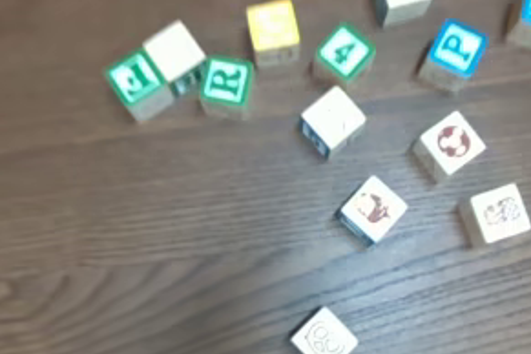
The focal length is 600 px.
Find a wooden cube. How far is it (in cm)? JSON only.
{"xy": [447, 68], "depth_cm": 37.7}
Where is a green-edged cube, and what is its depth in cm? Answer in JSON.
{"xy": [229, 77], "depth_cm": 37.5}
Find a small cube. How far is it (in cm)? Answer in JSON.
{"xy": [322, 338], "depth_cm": 35.8}
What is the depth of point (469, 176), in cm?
40.0
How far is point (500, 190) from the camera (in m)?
0.368
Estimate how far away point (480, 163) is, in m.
0.401
